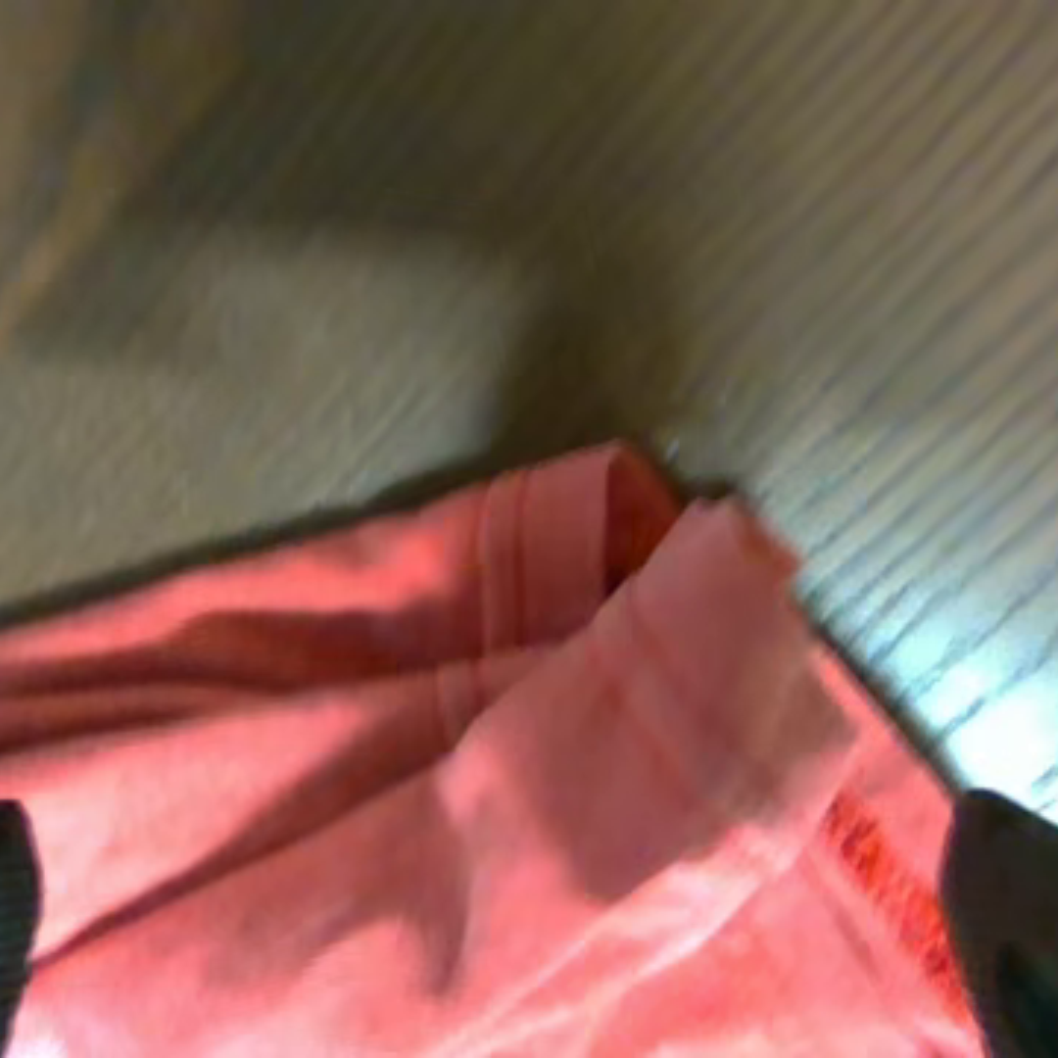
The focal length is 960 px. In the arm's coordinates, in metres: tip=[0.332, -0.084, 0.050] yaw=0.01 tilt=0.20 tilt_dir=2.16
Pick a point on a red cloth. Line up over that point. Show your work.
Red cloth: pixel (501, 662)
Spot straight below the gripper: (524, 653)
Offset right in the picture ≈ -0.004 m
Offset up in the picture ≈ -0.002 m
Picture right, in the arm's axes = (cos(yaw), sin(yaw)) = (cos(0.01), sin(0.01)) = (1.000, 0.010)
Picture up, in the arm's axes = (-sin(yaw), cos(yaw)) = (-0.010, 1.000)
Move = offset right · picture right + offset up · picture up = -0.004 · (1.000, 0.010) + (-0.002) · (-0.010, 1.000) = (-0.004, -0.002) m
Goal = tip + move = (0.332, -0.084) + (-0.004, -0.002) = (0.328, -0.086) m
Distance to move = √((-0.004)² + (-0.002)²) = 0.004 m
Lined up before moving (within 0.02 m)? 0.004 < 0.02, so yes
